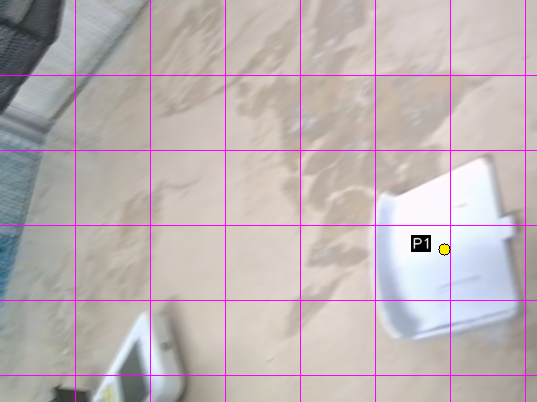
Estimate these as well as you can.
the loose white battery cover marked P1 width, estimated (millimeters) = 48
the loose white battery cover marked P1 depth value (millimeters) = 162
